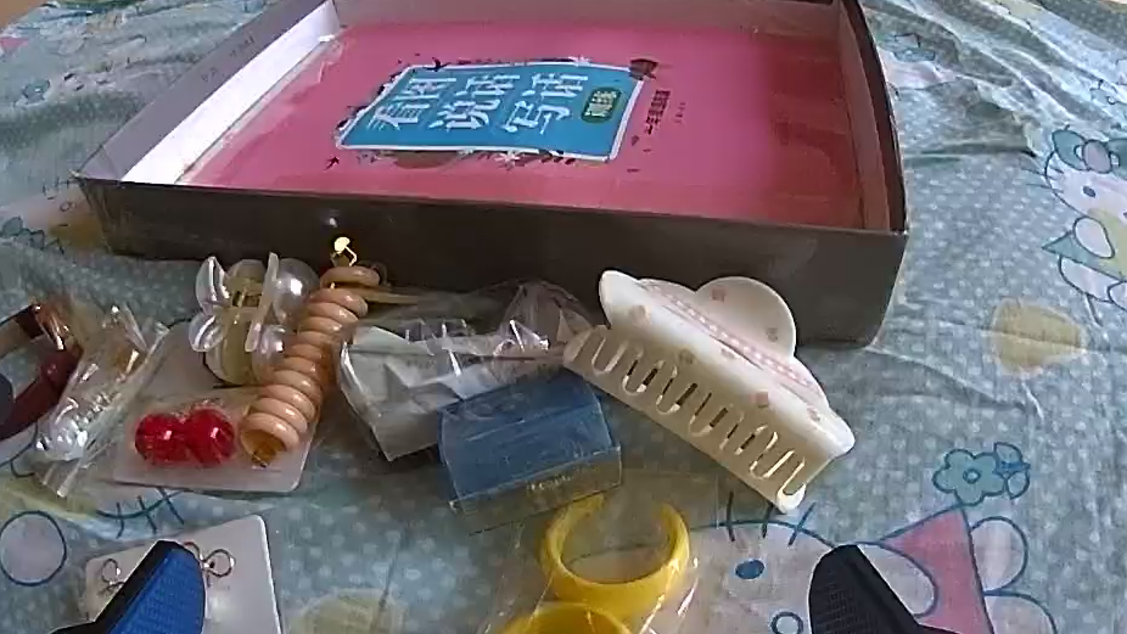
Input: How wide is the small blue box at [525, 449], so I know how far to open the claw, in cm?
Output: Around 4.0 cm
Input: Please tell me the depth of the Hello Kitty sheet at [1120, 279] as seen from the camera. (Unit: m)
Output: Around 0.200 m
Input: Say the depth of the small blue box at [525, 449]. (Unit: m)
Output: Around 0.181 m
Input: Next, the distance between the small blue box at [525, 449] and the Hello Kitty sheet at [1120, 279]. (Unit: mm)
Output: Around 220 mm
